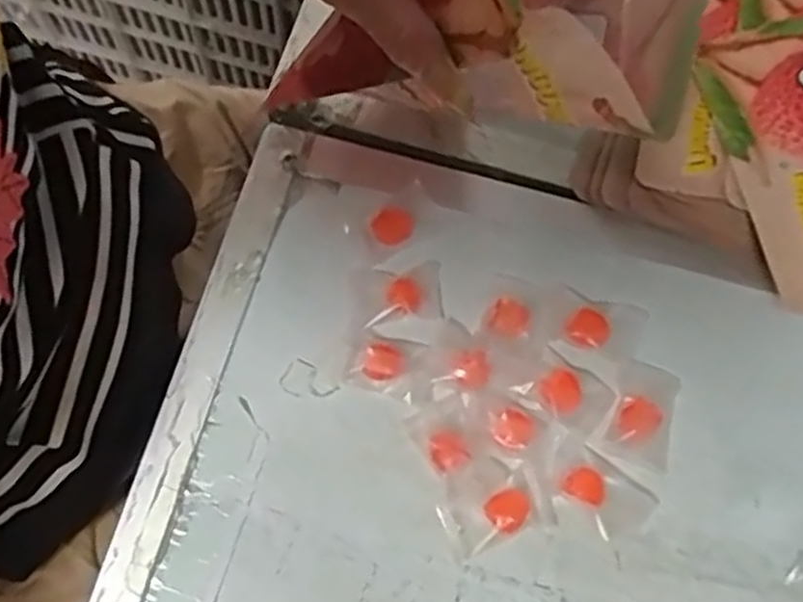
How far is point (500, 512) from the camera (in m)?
0.37
